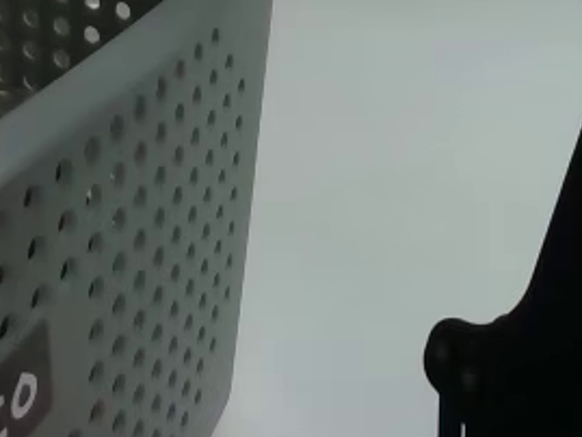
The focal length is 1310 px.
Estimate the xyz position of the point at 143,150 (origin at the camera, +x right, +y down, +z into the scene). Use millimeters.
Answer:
(-29, -14, 266)

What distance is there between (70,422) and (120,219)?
4.1 cm

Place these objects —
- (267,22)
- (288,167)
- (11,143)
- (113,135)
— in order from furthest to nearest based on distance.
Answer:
1. (288,167)
2. (267,22)
3. (113,135)
4. (11,143)

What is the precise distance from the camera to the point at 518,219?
51.2 cm

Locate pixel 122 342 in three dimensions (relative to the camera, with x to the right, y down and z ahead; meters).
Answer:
(-0.035, 0.026, 0.282)

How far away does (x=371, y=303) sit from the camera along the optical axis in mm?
456

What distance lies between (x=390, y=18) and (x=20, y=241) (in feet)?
1.559

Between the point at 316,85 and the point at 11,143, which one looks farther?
the point at 316,85

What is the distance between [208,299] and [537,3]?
1.420ft

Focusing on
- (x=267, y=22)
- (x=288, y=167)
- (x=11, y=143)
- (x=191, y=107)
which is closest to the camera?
(x=11, y=143)

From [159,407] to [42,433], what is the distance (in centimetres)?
6.4

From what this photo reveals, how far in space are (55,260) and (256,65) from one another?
4.12 inches

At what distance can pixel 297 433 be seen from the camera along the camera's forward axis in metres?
0.395

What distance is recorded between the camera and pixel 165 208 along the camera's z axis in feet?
0.935

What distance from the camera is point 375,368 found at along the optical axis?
1.392 feet

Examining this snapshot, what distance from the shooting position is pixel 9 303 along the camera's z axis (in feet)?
0.747

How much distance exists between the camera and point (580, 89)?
0.623 meters

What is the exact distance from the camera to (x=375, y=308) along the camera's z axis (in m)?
0.455

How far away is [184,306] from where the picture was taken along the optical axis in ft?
1.033

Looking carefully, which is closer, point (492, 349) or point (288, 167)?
point (492, 349)

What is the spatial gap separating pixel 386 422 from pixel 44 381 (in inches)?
6.88

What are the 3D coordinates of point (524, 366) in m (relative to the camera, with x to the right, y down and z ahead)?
(0.047, 0.030, 0.264)

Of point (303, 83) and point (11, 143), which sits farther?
point (303, 83)
